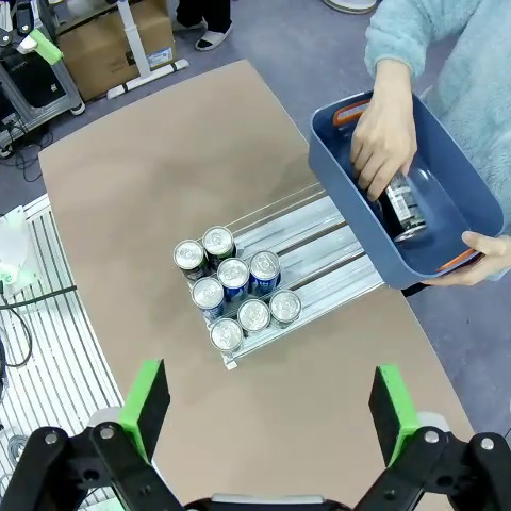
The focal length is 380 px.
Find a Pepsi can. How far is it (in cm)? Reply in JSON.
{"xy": [232, 274], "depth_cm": 61.1}
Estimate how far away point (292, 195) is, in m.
0.81
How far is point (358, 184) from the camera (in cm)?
54.6
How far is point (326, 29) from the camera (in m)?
2.06
